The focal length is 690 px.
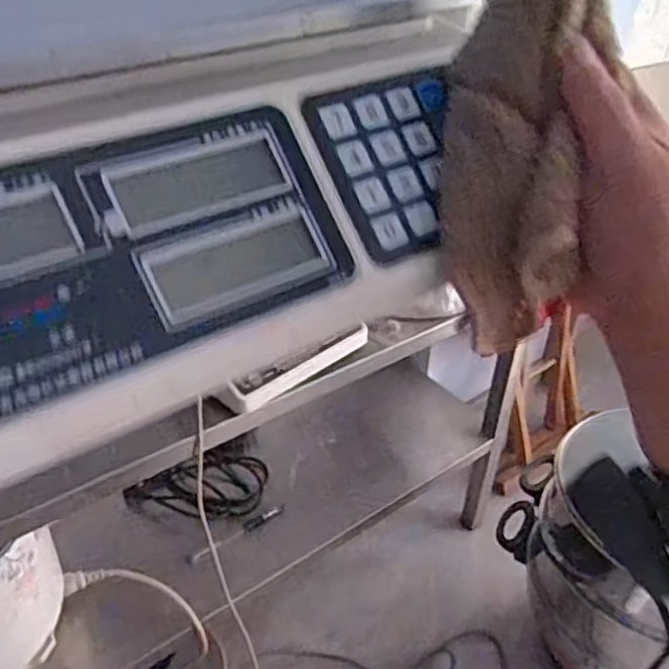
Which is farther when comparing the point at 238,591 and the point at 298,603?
the point at 298,603

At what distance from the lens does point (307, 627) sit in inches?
41.57

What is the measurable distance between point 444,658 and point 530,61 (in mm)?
935

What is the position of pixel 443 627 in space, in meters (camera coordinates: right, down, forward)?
(0.188, 0.505, 1.167)

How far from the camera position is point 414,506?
124.4 cm

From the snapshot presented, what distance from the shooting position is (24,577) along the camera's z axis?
0.719 metres

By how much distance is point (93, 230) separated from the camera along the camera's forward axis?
246mm

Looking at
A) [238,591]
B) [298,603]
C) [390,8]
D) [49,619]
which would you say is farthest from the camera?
[298,603]

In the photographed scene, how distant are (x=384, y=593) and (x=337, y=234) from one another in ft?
3.274

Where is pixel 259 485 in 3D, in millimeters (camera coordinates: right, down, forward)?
(-108, 220, 1011)

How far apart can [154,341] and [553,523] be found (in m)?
0.768

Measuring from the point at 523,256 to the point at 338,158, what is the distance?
8.7 cm

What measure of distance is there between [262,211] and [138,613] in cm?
83.1

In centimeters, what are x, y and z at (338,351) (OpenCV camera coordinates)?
(0.6, 2.0, 79.1)

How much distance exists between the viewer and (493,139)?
0.949 ft

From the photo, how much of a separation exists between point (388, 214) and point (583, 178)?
8.2 cm

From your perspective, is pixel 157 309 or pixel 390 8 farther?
pixel 390 8

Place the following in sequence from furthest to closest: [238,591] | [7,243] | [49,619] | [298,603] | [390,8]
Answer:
[298,603], [238,591], [49,619], [390,8], [7,243]

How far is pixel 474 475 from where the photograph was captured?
4.118 feet

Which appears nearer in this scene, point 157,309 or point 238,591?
point 157,309

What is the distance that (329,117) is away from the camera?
0.965 feet

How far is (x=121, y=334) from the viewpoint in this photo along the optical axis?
24.0 cm

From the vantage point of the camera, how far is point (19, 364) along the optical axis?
0.743ft
